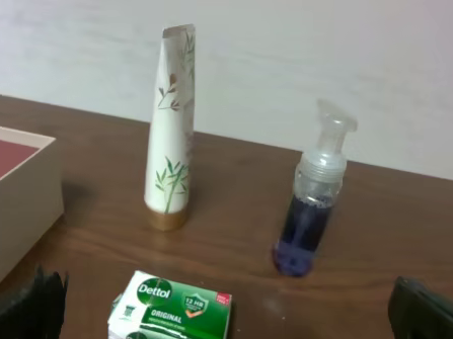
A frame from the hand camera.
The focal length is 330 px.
**How far forward is the white tube, measured from the fingertips along where the gripper points?**
23.0 centimeters.

**What translation, sideways and vertical only, points the jaws at the green soap box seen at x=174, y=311?**
Left 3.9 centimeters, down 12.2 centimeters.

**Left of the end effector or right of it, where's the pump bottle?**
Right.

**Determine the axial distance between the fingertips and the pump bottle.**
19.0 centimeters.

**Along the direction of approach, how far does the green soap box lie ahead of the tips?**
11.3 centimeters.

**How much lateral travel brings the tool tip in line with the white tube?**
Left 5.5 centimeters.

